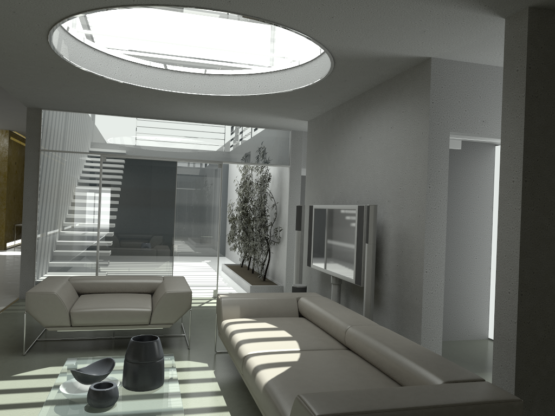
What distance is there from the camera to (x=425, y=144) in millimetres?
4005

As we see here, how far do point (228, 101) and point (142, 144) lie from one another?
1.95 m

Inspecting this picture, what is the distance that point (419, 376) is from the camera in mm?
2522

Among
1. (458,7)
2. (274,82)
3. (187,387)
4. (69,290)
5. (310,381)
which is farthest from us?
(274,82)

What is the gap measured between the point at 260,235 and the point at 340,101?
129 inches

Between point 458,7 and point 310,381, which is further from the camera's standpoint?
point 458,7

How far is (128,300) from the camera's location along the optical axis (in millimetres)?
4815

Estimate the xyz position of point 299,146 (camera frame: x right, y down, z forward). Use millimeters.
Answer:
(367, -1004, 7845)

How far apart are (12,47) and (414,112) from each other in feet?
11.5

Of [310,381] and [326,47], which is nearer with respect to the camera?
[310,381]

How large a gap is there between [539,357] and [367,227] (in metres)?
1.66

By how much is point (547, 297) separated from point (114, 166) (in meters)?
5.87

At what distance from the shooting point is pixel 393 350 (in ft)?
9.40

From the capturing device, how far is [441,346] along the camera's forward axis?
4.01 metres

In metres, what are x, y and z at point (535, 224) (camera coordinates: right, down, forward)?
(1.60, 0.10, 2.98)

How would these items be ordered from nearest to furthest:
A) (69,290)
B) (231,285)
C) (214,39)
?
(214,39) → (69,290) → (231,285)

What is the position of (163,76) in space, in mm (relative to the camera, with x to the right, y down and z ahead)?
(-1287, -1489, 5424)

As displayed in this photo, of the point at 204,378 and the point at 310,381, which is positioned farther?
the point at 204,378

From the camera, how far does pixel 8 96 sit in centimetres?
886

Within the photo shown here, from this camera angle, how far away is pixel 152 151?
7.24 meters

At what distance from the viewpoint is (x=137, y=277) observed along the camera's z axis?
5.36 meters

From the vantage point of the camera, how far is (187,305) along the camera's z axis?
466cm

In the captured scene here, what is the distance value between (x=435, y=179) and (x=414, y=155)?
305 millimetres
